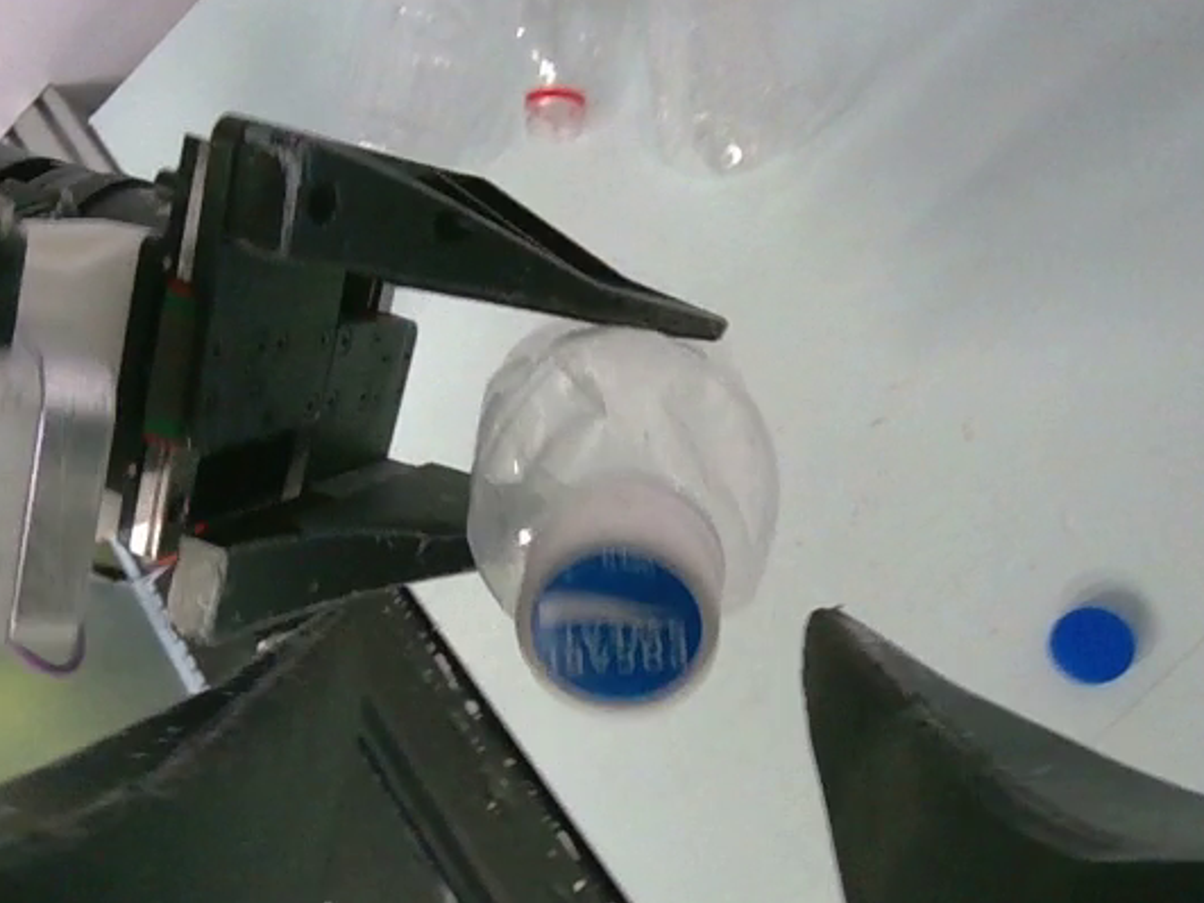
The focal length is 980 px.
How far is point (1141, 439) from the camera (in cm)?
38.9
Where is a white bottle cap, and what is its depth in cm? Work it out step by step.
Location: (620, 606)
Edges: (613, 704), (625, 480)
Size in pixels = √((625 − 613)² + (704 − 480)²) = 224 px
Actual size ≈ 3.3 cm
Depth = focal length × actual size / size in pixels = 980 × 3.3 / 224 = 14.4 cm
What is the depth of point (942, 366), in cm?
42.3
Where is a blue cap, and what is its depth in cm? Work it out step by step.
Location: (1094, 636)
Edges: (1091, 606), (1091, 684)
Size in pixels = 684 − 606 = 78 px
Actual size ≈ 2.9 cm
Depth = focal length × actual size / size in pixels = 980 × 2.9 / 78 = 36.4 cm
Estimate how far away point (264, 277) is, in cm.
18.6
